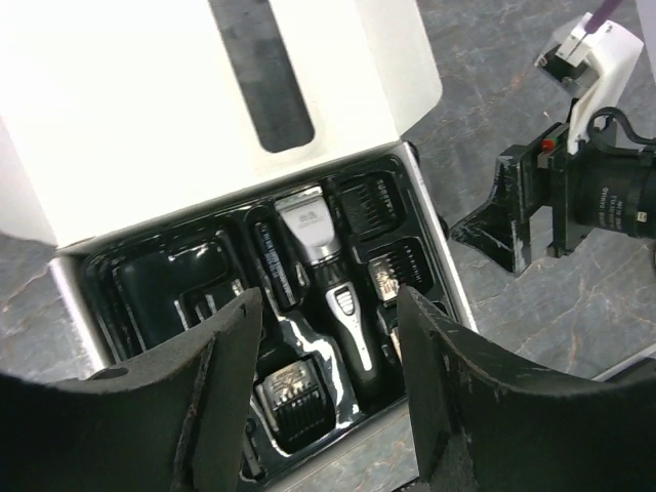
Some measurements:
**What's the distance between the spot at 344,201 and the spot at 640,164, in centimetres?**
About 20.0cm apart.

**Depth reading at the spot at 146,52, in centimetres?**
About 26.3cm from the camera.

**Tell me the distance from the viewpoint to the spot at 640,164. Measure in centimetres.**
That's 24.8cm.

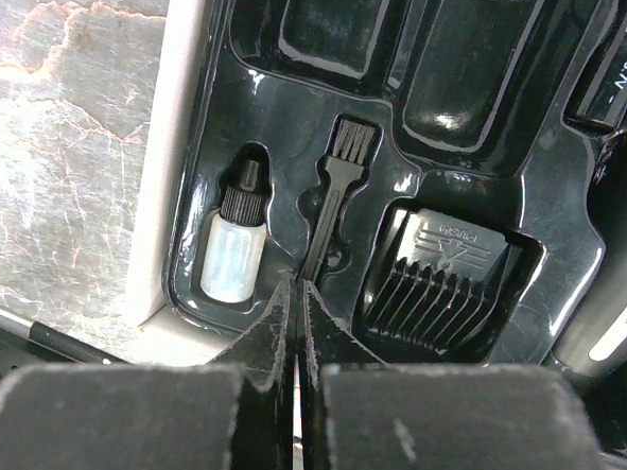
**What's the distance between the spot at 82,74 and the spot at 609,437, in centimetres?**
About 22.4cm apart.

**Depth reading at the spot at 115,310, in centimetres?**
About 22.8cm from the camera.

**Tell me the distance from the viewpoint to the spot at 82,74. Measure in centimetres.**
That's 19.0cm.

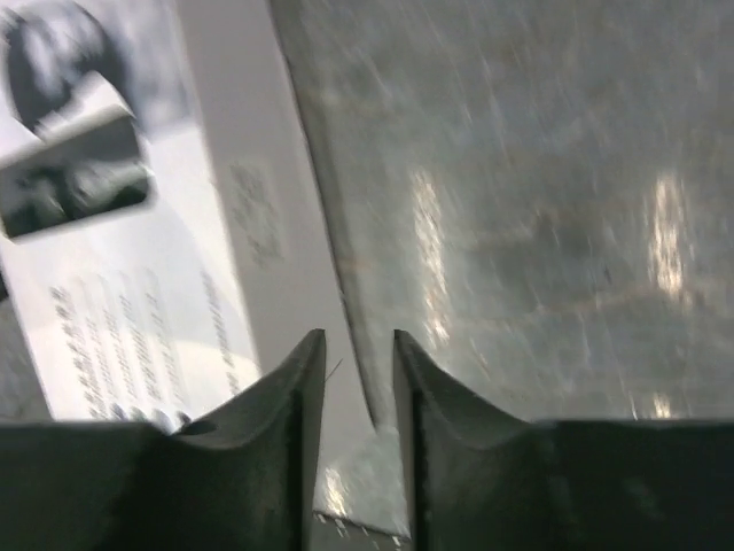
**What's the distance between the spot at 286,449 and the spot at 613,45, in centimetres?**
About 17.8cm apart.

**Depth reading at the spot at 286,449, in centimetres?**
About 7.1cm from the camera.

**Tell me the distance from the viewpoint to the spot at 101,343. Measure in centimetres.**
That's 25.8cm.

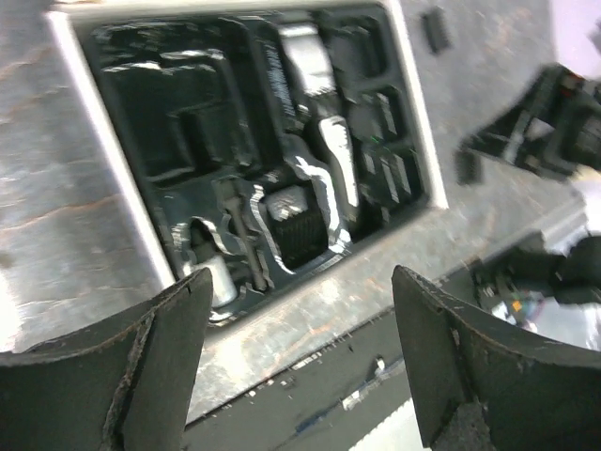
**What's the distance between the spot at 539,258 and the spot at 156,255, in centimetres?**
About 50.0cm apart.

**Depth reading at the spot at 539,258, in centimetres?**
About 50.1cm from the camera.

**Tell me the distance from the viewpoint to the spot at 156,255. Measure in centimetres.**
That's 21.5cm.

